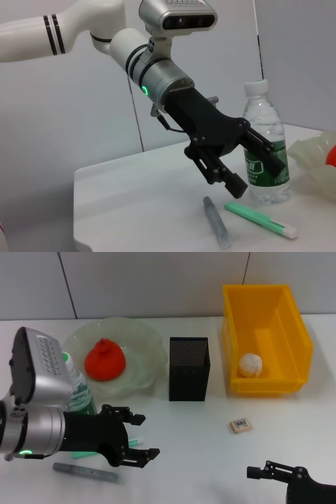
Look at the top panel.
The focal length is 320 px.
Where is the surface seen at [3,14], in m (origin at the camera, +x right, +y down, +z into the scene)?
(-0.404, -0.270, 0.768)

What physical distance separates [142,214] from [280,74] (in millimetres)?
590

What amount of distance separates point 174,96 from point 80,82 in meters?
0.517

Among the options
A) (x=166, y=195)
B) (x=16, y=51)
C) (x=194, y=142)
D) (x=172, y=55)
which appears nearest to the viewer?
(x=194, y=142)

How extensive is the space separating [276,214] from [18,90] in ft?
2.193

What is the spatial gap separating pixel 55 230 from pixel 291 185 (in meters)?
0.651

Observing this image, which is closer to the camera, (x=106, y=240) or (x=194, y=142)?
(x=194, y=142)

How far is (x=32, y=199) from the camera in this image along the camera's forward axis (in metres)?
0.847

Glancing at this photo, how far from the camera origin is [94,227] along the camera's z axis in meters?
0.500

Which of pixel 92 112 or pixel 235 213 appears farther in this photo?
pixel 92 112

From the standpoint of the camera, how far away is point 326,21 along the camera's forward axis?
69.5 centimetres

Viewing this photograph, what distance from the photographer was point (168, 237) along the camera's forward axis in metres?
0.429

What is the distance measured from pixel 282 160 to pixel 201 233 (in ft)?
0.513

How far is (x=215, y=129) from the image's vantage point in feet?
1.198

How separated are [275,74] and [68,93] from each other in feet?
1.888

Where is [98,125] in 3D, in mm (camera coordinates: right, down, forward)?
(-200, -5, 868)

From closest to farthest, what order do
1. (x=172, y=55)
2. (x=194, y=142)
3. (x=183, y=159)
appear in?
1. (x=194, y=142)
2. (x=183, y=159)
3. (x=172, y=55)

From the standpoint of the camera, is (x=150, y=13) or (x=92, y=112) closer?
(x=150, y=13)

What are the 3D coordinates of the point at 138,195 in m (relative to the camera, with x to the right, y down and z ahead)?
(-0.061, 0.129, 0.594)

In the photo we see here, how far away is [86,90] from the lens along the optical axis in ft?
2.779

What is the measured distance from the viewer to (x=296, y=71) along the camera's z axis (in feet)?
2.711

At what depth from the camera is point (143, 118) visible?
2.959 feet

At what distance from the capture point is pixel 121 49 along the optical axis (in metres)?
0.449
